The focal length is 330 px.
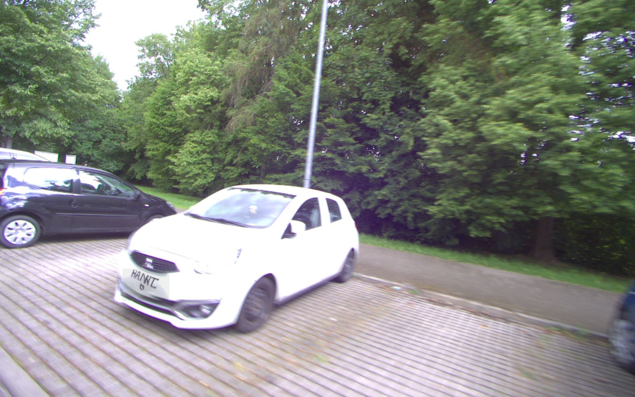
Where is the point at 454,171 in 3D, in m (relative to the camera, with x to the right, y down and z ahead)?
(4.00, -1.01, 9.64)

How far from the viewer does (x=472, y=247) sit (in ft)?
42.6

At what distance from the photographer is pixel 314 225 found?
15.7 ft

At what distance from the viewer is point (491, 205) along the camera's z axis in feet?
27.6

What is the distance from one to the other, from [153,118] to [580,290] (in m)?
30.4

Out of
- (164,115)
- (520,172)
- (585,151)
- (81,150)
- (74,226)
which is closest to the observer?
(74,226)

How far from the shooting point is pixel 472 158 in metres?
8.07

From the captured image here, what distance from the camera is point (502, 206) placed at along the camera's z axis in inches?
319

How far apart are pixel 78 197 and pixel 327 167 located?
745cm

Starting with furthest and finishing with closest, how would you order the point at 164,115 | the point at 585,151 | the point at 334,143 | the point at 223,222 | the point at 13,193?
the point at 164,115 → the point at 334,143 → the point at 585,151 → the point at 13,193 → the point at 223,222

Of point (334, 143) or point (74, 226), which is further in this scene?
point (334, 143)

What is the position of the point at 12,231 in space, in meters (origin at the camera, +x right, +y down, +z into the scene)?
(-5.08, 0.39, 5.40)

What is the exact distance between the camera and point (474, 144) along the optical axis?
8330mm

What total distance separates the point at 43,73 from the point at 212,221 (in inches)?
439

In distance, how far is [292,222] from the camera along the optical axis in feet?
13.4

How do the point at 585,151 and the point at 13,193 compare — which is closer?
the point at 13,193

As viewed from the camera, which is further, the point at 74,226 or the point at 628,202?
the point at 628,202

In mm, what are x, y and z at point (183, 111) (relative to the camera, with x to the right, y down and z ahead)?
(-8020, -5441, 19335)

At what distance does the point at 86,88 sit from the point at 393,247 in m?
12.4

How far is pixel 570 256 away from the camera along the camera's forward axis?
36.3 feet

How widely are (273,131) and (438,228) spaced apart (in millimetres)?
8096

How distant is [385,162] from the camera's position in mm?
11676

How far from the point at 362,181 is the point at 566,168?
22.6 ft
